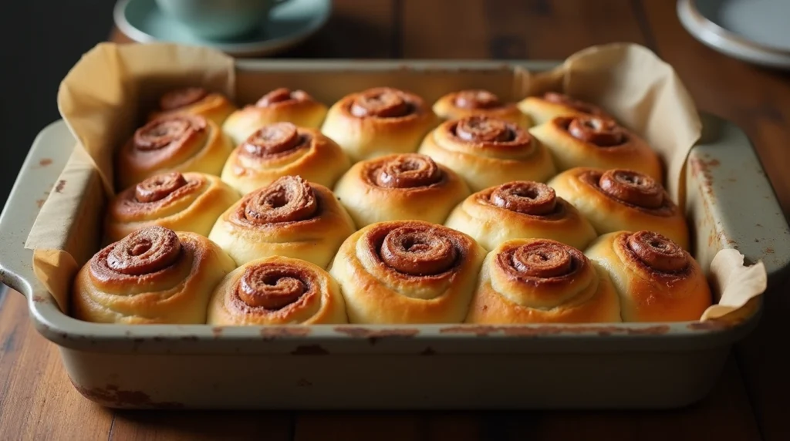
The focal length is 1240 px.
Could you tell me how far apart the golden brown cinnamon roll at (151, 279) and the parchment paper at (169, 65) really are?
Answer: About 0.224 metres
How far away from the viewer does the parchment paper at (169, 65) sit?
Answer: About 0.778 metres
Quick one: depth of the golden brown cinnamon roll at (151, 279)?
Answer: About 0.595 metres
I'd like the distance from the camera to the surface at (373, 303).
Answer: About 0.596 metres
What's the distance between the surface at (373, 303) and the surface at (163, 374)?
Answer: About 0.104 metres
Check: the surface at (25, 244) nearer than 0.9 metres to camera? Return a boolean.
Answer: True
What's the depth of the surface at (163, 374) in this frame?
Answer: About 0.572 metres
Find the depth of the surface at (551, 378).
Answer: About 0.577 metres
